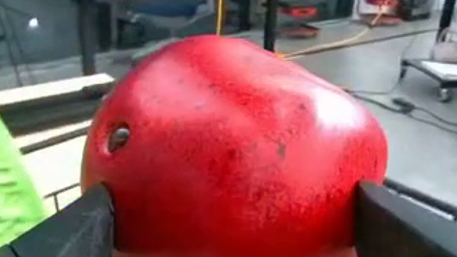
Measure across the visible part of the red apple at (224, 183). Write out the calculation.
Actual size ≈ 6.3 cm
Opposite edges: (84, 149), (352, 214)
Size in the image = √((352 - 84)² + (214 - 149)²) = 276 px
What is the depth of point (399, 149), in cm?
238.0
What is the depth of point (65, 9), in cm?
349.7
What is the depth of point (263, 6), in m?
4.03
